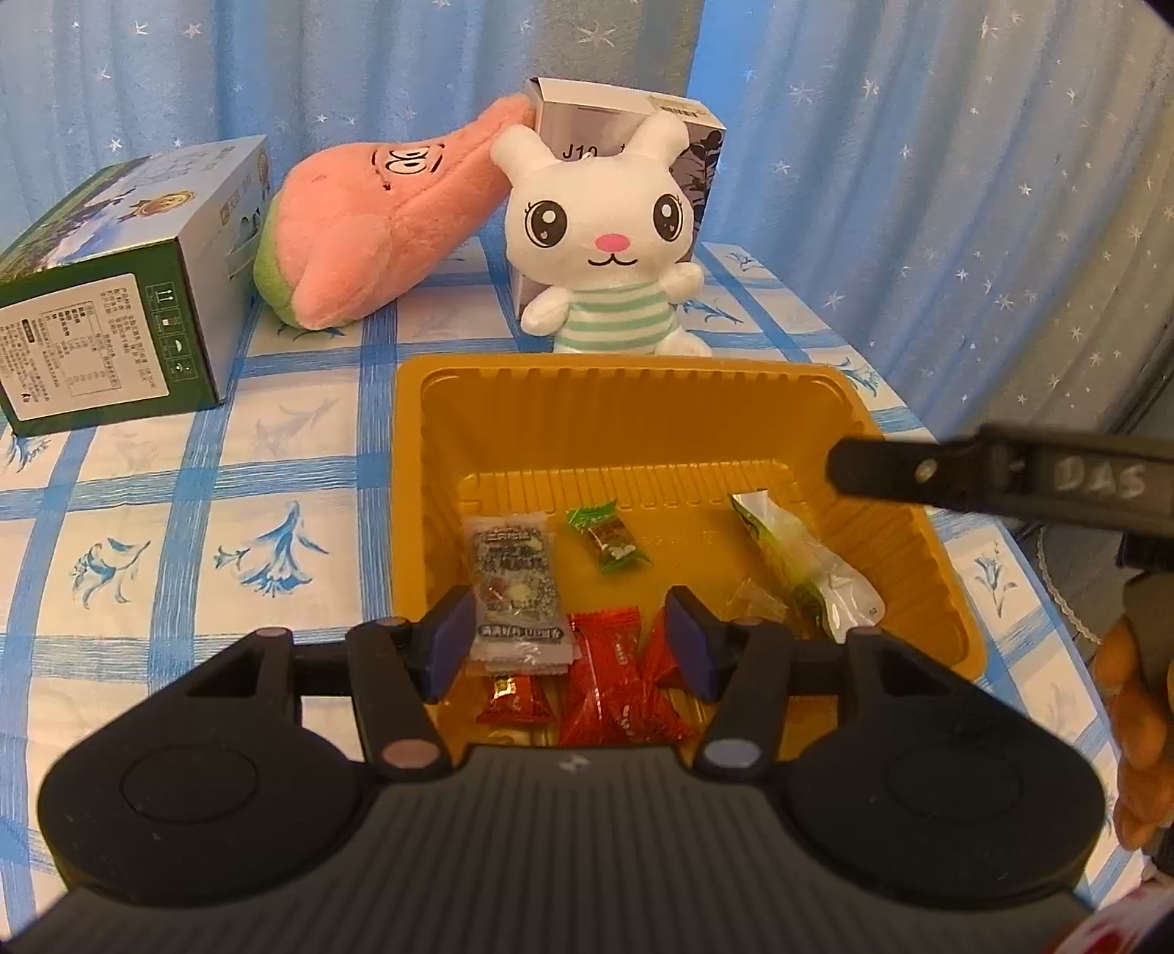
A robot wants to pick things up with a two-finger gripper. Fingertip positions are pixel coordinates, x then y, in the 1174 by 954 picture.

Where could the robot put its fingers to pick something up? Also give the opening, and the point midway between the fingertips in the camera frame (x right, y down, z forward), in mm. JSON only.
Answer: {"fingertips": [[575, 503], [631, 590]], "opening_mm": 61, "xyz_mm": [16, 43, 288]}

